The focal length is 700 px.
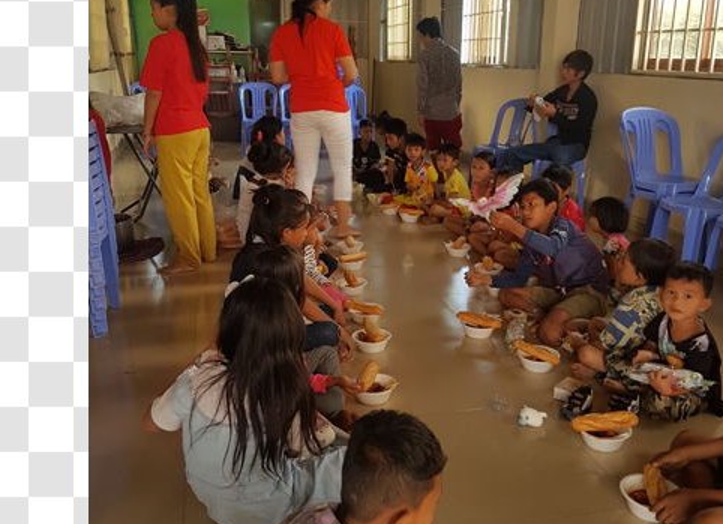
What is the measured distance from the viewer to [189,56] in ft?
13.0

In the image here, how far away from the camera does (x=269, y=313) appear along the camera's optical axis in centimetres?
166

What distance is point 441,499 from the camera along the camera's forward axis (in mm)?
2019

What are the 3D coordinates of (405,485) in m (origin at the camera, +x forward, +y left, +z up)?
(1.15, -0.07, -0.37)

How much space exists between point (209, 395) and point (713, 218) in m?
3.13

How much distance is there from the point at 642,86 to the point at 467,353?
10.2ft

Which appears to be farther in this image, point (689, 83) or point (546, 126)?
point (546, 126)

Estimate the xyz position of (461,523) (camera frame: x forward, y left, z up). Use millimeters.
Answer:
(1924, -277, -725)

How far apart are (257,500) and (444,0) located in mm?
9116

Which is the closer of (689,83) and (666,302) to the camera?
(666,302)

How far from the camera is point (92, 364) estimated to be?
3.07 meters

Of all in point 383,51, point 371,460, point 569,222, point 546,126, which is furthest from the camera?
point 383,51

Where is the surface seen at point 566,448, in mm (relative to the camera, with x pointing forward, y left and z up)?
(2282, -681, -620)

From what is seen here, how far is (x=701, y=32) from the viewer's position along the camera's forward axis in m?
4.55

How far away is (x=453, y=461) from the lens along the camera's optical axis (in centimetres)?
222

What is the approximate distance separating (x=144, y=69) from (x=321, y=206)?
201 centimetres

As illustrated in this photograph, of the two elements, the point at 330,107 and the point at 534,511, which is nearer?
the point at 534,511

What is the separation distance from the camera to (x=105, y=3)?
8.92 m

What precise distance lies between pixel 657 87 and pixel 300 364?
164 inches

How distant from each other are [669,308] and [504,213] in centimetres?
116

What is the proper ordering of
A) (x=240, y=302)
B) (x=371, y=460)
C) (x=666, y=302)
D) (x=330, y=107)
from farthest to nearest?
(x=330, y=107), (x=666, y=302), (x=240, y=302), (x=371, y=460)

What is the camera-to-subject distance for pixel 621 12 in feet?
17.8

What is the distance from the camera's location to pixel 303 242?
3.15 meters
